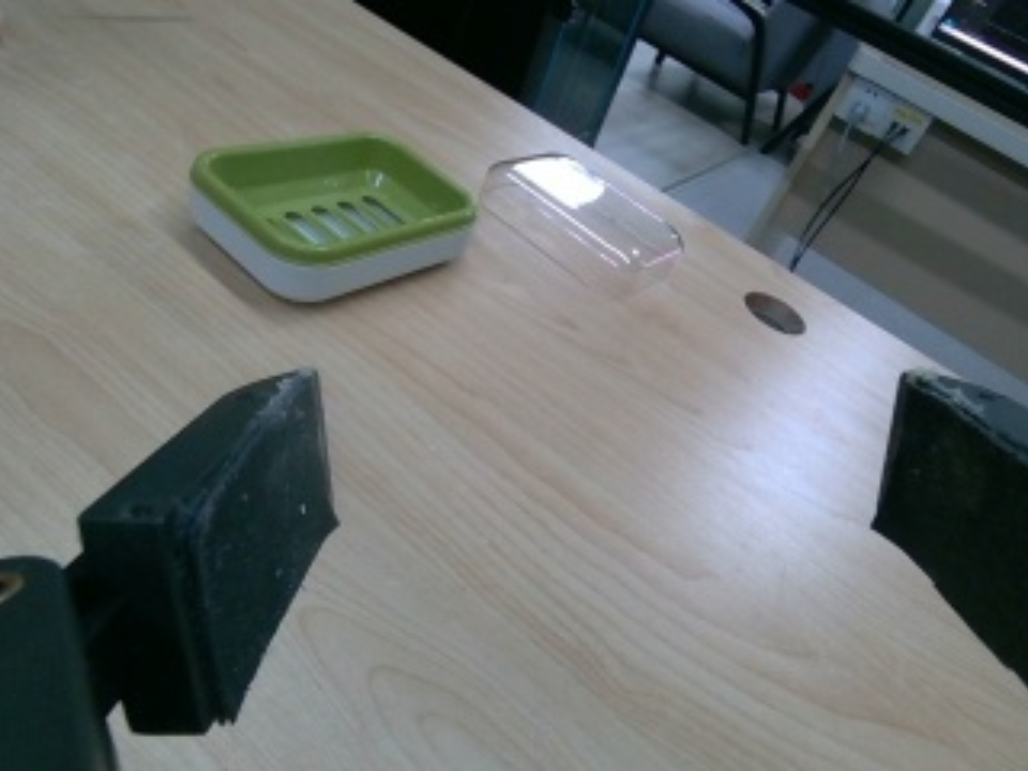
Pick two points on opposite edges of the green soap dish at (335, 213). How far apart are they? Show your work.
True size ≈ 13.6 cm
Opposite edges: (205, 230), (473, 203)
Size in pixels = sqrt((473 - 205)^2 + (230 - 203)^2) = 269 px
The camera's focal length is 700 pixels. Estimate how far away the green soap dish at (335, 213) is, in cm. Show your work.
Distance = focal length * true size / size in pixels = 700 * 13.6 / 269 = 35.4 cm
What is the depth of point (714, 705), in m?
0.25
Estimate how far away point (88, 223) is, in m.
0.32
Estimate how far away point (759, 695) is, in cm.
26.2
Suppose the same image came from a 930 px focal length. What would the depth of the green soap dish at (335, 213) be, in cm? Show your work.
Distance = focal length * true size / size in pixels = 930 * 13.6 / 269 = 47.0 cm
